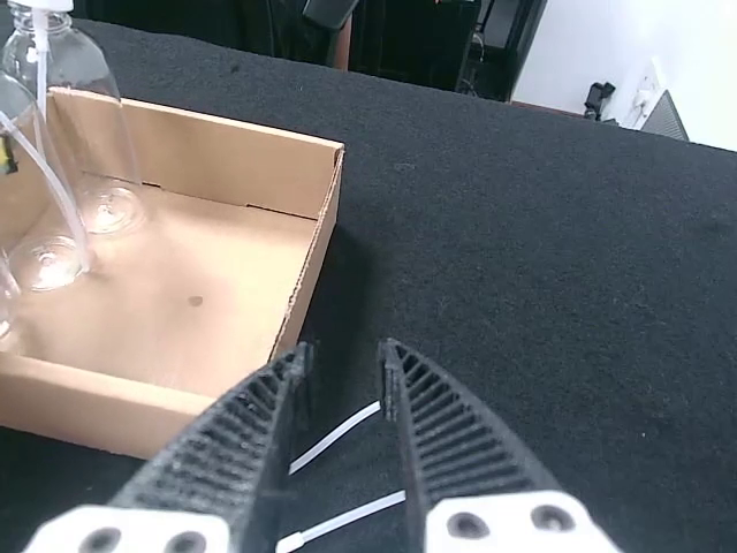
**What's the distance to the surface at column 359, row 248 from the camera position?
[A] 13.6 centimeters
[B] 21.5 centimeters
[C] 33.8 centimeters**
C

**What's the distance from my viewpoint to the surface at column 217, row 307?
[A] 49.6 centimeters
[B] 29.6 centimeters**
B

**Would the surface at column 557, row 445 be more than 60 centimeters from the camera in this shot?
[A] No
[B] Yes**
A

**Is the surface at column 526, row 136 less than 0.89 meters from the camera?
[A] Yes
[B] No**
A

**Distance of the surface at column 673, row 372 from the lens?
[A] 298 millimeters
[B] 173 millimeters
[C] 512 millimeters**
A

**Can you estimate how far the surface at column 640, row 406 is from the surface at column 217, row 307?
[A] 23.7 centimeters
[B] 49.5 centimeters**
A

